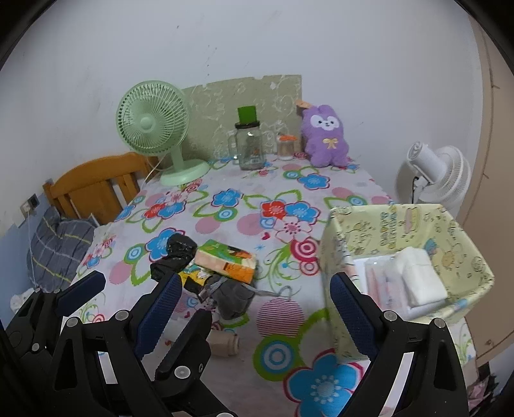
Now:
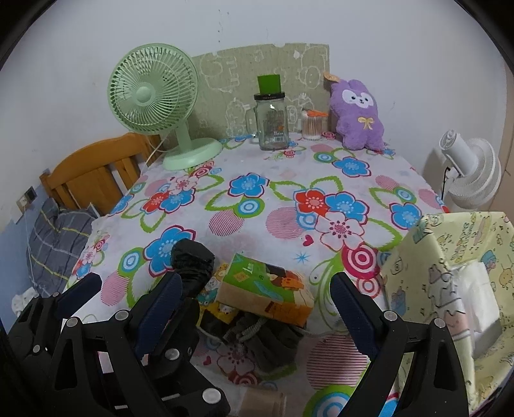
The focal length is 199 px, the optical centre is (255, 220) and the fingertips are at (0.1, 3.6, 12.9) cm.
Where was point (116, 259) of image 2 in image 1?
[122, 252]
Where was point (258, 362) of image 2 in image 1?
[221, 312]
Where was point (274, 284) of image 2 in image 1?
[231, 254]
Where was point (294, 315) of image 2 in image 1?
[242, 273]
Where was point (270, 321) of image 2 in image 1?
[228, 279]
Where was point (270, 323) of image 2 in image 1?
[229, 281]
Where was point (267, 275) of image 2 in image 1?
[227, 250]
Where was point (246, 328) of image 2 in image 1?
[212, 284]
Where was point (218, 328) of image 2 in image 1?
[196, 289]
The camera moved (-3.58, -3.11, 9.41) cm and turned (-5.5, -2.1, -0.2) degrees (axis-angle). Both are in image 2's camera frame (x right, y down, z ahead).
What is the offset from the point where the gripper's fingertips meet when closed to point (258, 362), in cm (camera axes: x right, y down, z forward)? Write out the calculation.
In image 1: (221, 312)
Lens distortion: too large to triangulate
Depth by eye ≈ 13.2 cm
Right of the camera ≈ 0.2 cm
Down from the camera ≈ 11.7 cm
Offset = (right, down, depth) - fingertips = (0.2, 11.7, 13.2) - (0.1, 3.6, 12.9) = (0.1, 8.1, 0.3) cm
Between the fingers? no
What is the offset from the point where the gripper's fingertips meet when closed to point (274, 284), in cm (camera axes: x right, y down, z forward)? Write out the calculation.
In image 1: (231, 254)
Lens distortion: small
With the camera's turn undone = (231, 254) rotated by (5.5, 2.1, 0.2) degrees = (239, 234)
Disparity in y = 234 - 284 = -50 px
Pixels from centre = 234 - 220 = 14 px
Depth = (focal length * move down - pixels from centre * move ahead) / disparity = (199 * (-3.11) - 14 * 9.41) / (-50) = (-618.89 - 131.74) / (-50) = -750.63 / (-50) = 15.0 cm
Right of the camera ≈ 1.5 cm
Down from the camera ≈ 5.0 cm
Offset = (right, down, depth) - fingertips = (1.5, 5.0, 15.0) - (0.1, 3.6, 12.9) = (1.4, 1.4, 2.1) cm
Between the fingers? no
